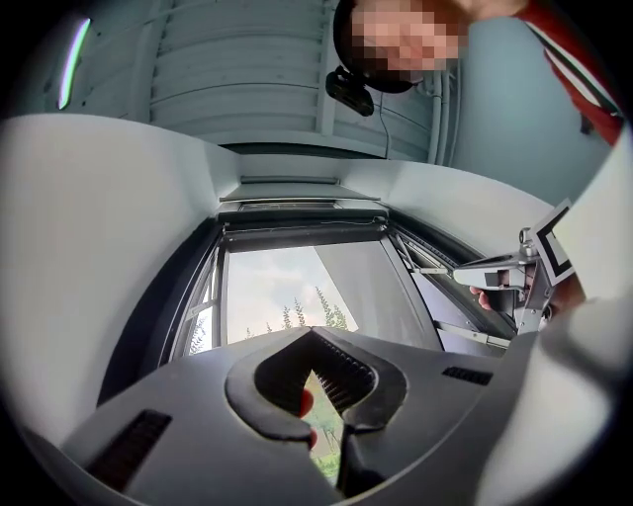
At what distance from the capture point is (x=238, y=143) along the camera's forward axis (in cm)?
95.8

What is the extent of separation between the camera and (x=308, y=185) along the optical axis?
3.221ft

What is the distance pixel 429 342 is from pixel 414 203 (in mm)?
558

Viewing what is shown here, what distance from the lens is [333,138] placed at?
3.659 feet

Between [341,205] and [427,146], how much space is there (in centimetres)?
179.0

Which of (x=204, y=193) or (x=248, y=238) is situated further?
(x=248, y=238)

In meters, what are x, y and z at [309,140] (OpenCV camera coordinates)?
(-0.053, -0.935, 1.076)

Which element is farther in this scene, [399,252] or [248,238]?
[399,252]

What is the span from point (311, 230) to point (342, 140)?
1.12m

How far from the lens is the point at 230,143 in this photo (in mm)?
925

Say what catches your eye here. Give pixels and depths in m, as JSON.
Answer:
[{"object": "dark insect screen bar", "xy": [296, 233], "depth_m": 0.538}]

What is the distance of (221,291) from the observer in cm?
39.1

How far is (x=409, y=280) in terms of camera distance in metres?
0.53

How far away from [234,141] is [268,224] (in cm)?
98.1

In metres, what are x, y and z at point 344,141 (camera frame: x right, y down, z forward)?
(0.262, -0.997, 1.149)

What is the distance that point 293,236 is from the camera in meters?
0.54

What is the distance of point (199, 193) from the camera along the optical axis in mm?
347

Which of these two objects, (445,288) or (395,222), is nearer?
(445,288)
